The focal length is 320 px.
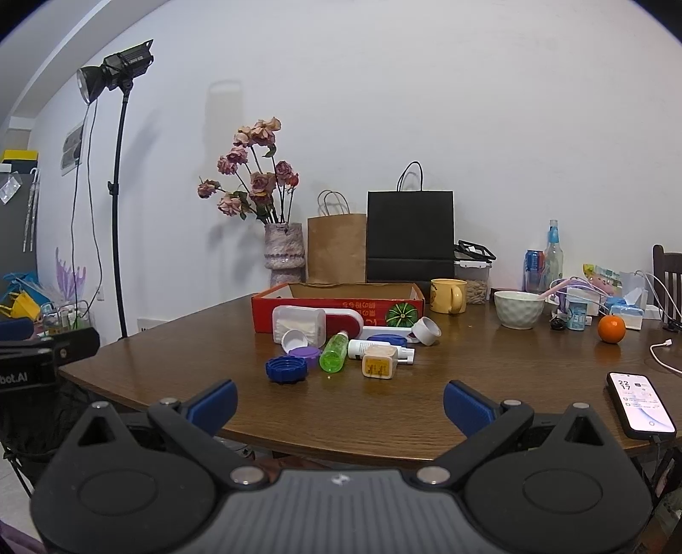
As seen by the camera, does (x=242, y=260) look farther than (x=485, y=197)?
Yes

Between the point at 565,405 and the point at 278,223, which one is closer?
the point at 565,405

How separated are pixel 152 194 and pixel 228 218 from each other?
0.498 metres

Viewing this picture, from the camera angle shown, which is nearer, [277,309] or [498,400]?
[498,400]

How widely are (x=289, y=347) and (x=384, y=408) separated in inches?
8.26

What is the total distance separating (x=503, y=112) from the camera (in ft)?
2.631

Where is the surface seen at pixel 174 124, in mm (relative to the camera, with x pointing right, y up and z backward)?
(-774, 844, -1136)

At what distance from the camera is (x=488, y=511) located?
43 mm

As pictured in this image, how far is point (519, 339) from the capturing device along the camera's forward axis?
53.7 centimetres

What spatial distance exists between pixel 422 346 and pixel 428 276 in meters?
0.397

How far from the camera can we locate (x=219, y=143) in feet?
3.593

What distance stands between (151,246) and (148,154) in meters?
0.470

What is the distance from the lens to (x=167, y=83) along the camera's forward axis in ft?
3.624

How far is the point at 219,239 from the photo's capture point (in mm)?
1176

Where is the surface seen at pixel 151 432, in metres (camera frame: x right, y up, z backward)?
(-0.053, -0.035, -0.072)

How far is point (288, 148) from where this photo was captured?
3.368 feet

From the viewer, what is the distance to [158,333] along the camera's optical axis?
0.615 meters
